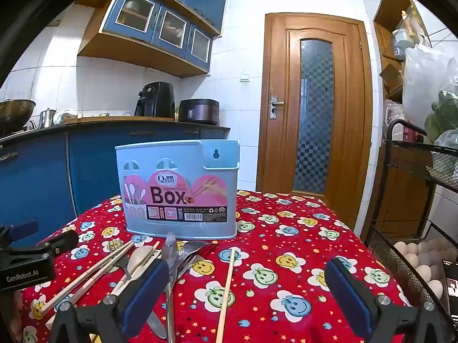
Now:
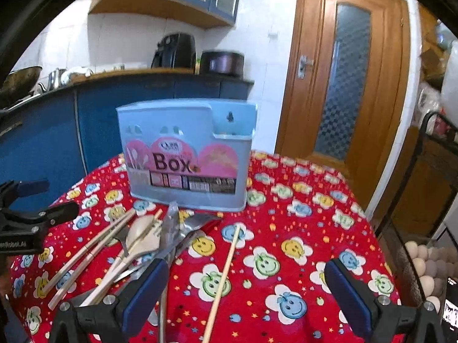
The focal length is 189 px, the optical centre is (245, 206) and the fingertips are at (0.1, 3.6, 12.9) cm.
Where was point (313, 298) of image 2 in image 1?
[315, 298]
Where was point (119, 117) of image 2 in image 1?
[117, 154]
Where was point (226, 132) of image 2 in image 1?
[213, 167]
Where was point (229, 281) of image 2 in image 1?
[232, 293]
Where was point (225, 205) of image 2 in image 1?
[218, 234]
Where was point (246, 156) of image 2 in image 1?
[234, 186]
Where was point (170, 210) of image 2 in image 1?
[168, 240]
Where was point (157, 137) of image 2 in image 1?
[153, 172]
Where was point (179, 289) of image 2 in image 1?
[185, 304]
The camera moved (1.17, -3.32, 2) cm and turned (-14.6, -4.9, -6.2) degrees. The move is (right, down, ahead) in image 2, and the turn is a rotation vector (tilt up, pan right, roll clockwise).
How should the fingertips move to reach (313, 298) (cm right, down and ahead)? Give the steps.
Same point in image 1: (315, 298)
Lens distortion: large, but it mostly cancels out here
With the camera's turn undone = (315, 298) rotated by (14.6, 4.9, 6.2) degrees = (319, 253)
Disparity in y = 253 - 298 = -45 px
Pixels from centre = 253 - 206 = 47 px
Depth = (focal length · move down - pixels from centre · move ahead) / disparity = (189 · (-3.32) - 47 · 2) / (-45) = (-627.48 - 94) / (-45) = -721.48 / (-45) = 16.0 cm
Right of the camera ≈ 6.5 cm
Down from the camera ≈ 9.0 cm
Offset = (right, down, depth) - fingertips = (6.5, 9.0, 16.0) - (0.1, 3.6, 12.9) = (6.4, 5.4, 3.1) cm
Between the fingers? no
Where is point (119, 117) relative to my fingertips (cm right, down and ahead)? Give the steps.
Same point in image 1: (117, 154)
Lens distortion: too large to triangulate
Estimated depth ≈ 19.5 cm
Right of the camera ≈ -17.3 cm
Down from the camera ≈ -12.2 cm
Offset = (right, down, depth) - fingertips = (-17.3, -12.2, 19.5) - (0.1, 3.6, 12.9) = (-17.4, -15.8, 6.6) cm
Between the fingers? no
